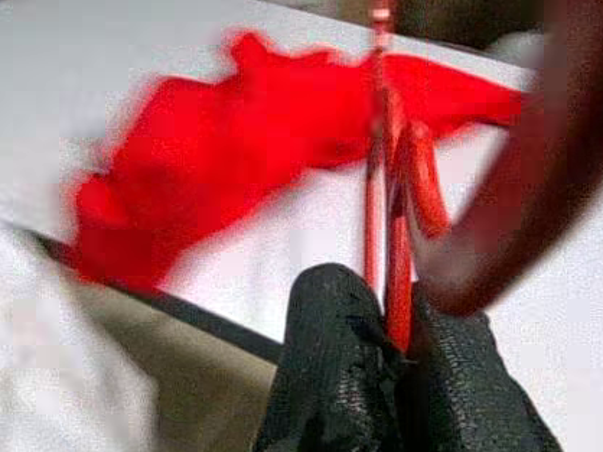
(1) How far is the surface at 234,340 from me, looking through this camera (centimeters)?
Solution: 27.3cm
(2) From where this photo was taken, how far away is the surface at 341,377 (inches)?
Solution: 2.5in
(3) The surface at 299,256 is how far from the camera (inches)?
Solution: 12.7in
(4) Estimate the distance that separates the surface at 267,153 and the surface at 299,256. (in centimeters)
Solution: 8.0cm
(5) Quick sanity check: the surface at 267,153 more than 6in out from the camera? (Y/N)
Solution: Y
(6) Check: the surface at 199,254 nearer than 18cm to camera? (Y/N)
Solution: N
